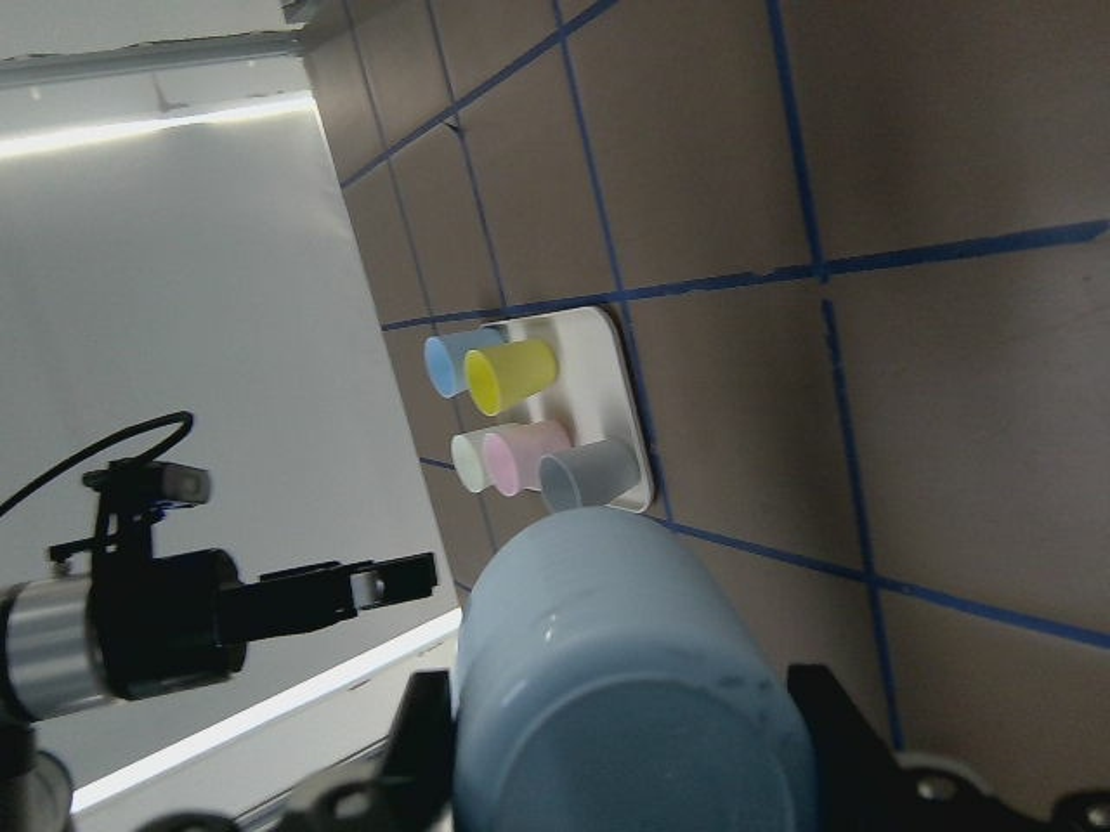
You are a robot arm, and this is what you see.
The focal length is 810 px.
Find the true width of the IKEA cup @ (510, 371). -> About 6.4 cm across.
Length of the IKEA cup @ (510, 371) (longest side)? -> I'd guess 10.1 cm.
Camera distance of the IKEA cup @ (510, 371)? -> The camera is 87.2 cm from the IKEA cup @ (510, 371).
